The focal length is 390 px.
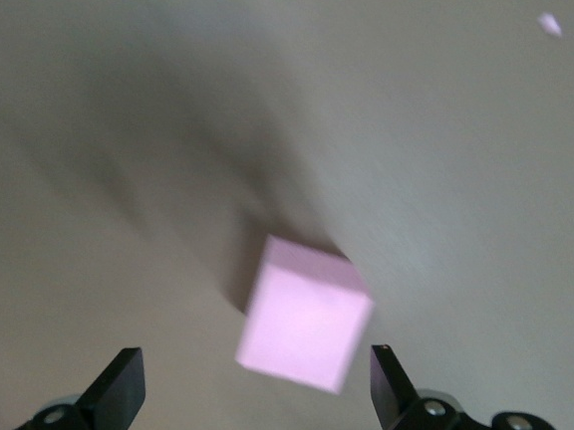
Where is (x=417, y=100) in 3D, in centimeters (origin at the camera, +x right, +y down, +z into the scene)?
(8.3, -7.4, 24.5)

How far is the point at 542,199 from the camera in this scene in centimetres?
26.0

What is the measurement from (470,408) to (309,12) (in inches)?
12.14

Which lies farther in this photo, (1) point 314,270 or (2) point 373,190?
(2) point 373,190

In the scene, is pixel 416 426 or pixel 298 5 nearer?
pixel 416 426

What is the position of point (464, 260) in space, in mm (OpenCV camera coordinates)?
(124, 32, 270)

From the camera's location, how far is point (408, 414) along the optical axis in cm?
10.3

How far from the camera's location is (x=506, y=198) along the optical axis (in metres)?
0.26

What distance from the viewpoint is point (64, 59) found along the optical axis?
238mm

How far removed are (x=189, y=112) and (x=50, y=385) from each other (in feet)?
0.76

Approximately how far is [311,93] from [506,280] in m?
0.19

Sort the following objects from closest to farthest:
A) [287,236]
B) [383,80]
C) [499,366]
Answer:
1. [383,80]
2. [287,236]
3. [499,366]

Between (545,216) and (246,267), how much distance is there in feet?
0.68

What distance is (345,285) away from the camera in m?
0.22

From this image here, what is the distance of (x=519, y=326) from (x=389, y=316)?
97mm

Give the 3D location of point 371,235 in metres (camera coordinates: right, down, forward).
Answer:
(0.058, 0.014, 0.265)

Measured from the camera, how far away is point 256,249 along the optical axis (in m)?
0.27

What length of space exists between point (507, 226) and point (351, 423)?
0.617 ft

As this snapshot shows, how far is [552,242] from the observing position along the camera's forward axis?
0.27m

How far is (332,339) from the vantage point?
0.22 m

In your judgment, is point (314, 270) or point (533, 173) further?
point (533, 173)

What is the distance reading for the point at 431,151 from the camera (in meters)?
0.25

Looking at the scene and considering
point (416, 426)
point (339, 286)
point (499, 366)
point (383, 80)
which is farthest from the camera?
point (499, 366)
